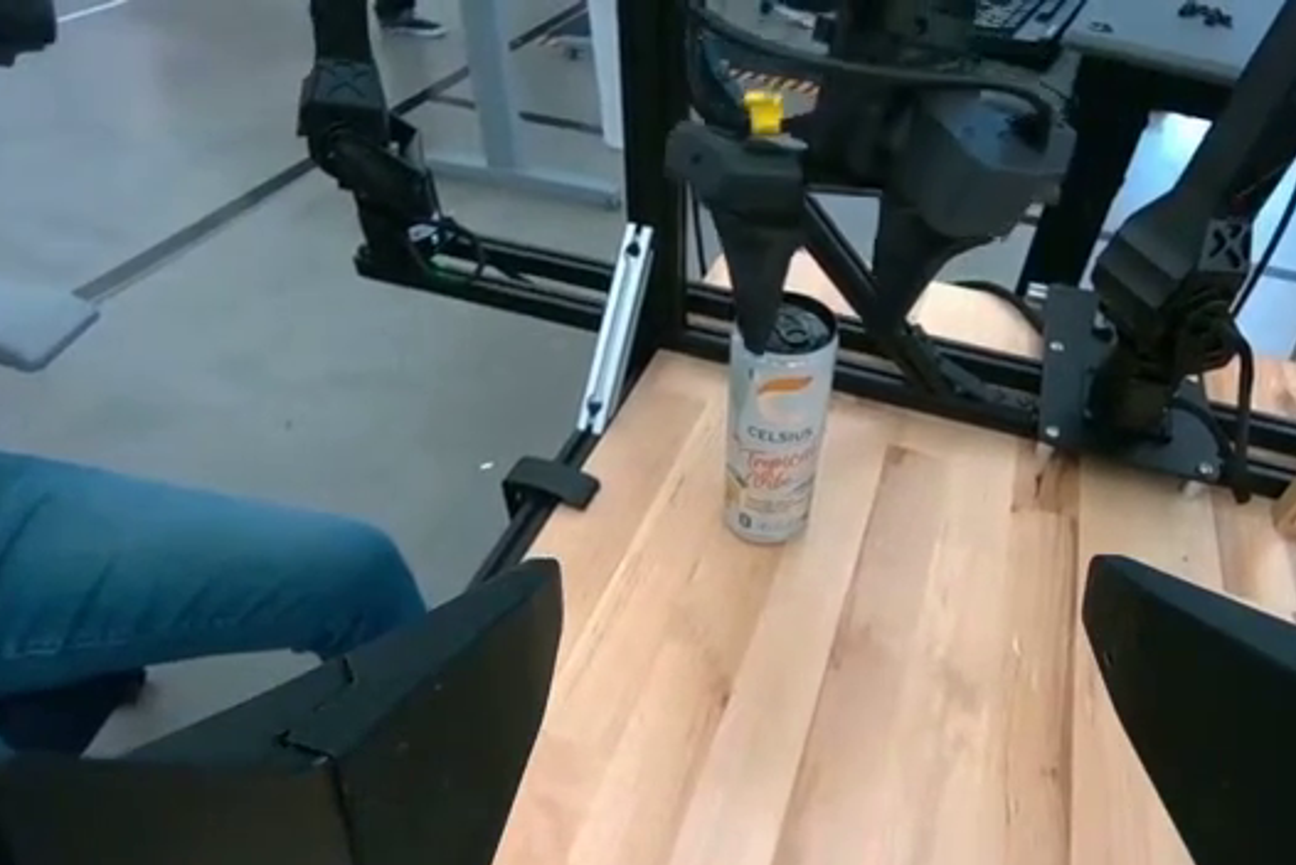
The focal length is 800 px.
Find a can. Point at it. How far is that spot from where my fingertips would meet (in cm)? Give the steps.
Where the fingertips would meet: pixel (833, 583), depth ≈ 10.9 cm
Can: pixel (782, 380), depth ≈ 41.4 cm
Forward = object depth - fingertip depth = 41.4 - 10.9 = 30.5 cm
Right of the fingertips ≈ 0.3 cm
Down from the fingertips ≈ -5.3 cm
Straight-line distance = sqrt(forward^2 + right^2 + down^2) = sqrt(30.5^2 + 0.3^2 + (-5.3)^2) = 31.0 cm
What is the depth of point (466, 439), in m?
1.64
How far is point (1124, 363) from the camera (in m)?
0.56
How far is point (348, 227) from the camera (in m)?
2.16
